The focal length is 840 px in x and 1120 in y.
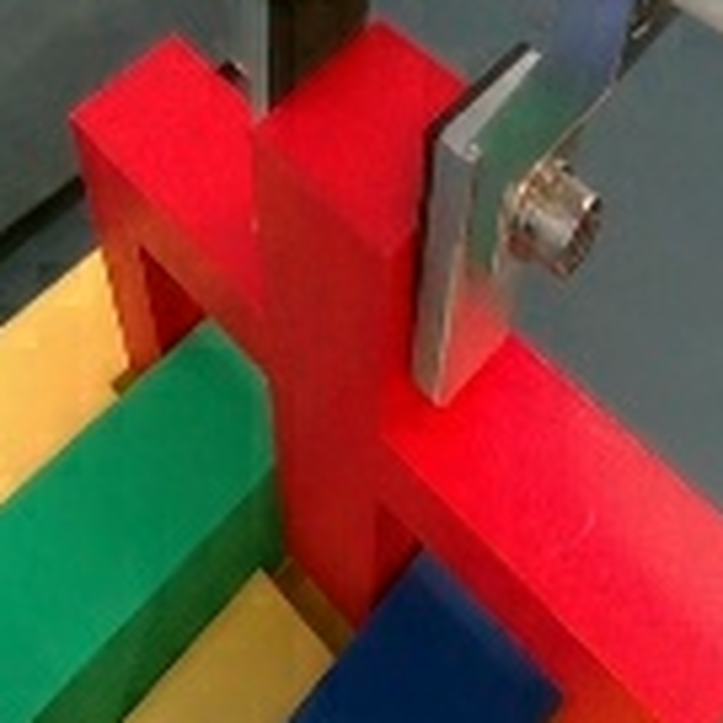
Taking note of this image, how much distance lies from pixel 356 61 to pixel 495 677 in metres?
0.094

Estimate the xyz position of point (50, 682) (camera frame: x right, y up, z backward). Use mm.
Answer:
(-63, -49, -163)

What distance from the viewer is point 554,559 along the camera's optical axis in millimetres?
134

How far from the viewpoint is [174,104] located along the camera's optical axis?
18.4cm

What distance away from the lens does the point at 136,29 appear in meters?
0.360

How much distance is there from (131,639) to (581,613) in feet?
0.316

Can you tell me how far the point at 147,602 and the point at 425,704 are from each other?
0.061 meters

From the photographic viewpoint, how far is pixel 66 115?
34.2 cm

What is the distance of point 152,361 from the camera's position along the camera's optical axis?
223mm

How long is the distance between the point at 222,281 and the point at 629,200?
251 mm

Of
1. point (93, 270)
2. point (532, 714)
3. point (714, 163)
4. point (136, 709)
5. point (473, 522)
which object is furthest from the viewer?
point (714, 163)

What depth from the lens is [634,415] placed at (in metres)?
0.312

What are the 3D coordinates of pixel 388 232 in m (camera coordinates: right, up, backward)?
(0.004, 0.014, -0.121)

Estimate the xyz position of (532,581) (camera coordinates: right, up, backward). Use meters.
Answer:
(0.027, -0.026, -0.132)

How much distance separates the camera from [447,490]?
0.140 m

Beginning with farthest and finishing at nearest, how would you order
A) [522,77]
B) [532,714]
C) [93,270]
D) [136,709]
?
[93,270], [136,709], [532,714], [522,77]

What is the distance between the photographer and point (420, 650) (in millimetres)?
171

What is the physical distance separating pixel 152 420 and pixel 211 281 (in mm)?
39

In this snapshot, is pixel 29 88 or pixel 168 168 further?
pixel 29 88

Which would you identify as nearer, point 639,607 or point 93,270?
point 639,607

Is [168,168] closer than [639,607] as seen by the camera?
No

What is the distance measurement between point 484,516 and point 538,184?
44 millimetres

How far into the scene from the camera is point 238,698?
0.629ft
